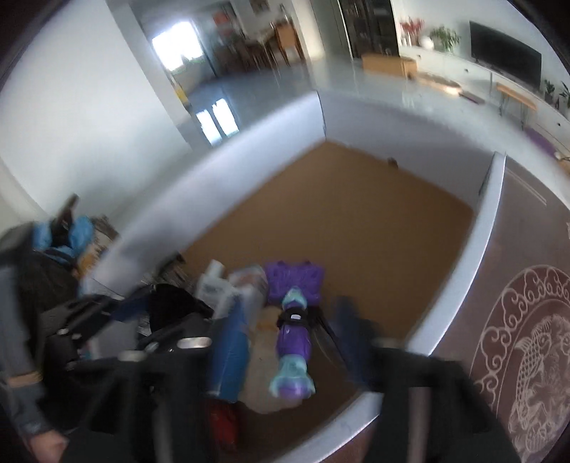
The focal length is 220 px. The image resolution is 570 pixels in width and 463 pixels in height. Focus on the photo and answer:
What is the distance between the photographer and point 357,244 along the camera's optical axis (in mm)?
232

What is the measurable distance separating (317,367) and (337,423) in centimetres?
9.4

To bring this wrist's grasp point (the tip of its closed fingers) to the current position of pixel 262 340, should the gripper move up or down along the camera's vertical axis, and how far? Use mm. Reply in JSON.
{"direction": "down", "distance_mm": 47}

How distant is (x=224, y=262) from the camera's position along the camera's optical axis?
27.1 centimetres

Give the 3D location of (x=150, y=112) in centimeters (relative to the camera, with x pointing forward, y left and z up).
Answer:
(122.7, 107.4, 102.9)

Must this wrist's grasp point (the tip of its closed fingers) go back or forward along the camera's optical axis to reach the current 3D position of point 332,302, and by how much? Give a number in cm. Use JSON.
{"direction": "forward", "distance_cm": 7.7}

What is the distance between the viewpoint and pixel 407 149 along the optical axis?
23.4 centimetres

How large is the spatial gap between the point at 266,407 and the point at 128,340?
23.2 centimetres

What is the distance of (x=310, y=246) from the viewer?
0.248 m

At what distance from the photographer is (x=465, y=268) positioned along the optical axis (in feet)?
0.353

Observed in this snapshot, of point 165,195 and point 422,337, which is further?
point 165,195

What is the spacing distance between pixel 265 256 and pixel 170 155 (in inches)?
73.79

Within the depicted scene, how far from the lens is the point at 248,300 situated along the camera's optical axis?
19.1 centimetres

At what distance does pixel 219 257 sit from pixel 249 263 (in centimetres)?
4.7

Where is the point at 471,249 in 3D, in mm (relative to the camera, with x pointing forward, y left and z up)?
(112, -125, -4)

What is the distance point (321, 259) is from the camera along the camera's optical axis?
236 millimetres

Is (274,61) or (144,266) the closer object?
(144,266)

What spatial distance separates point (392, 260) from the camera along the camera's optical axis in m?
0.210

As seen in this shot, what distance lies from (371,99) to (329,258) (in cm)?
20.7

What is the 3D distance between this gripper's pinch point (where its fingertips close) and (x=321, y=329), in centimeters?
8.5

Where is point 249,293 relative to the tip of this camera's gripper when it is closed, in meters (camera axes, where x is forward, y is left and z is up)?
(0.066, 0.037, -0.008)

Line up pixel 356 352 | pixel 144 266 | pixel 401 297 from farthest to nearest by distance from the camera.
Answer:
pixel 144 266, pixel 401 297, pixel 356 352

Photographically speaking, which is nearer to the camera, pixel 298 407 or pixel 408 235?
pixel 298 407

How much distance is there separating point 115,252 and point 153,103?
1.677 m

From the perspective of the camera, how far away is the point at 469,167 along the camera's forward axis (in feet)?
0.566

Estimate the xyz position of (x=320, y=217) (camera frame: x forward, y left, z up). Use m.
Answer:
(0.266, -0.040, 0.034)

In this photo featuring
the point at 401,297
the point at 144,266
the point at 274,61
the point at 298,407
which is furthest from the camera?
the point at 274,61
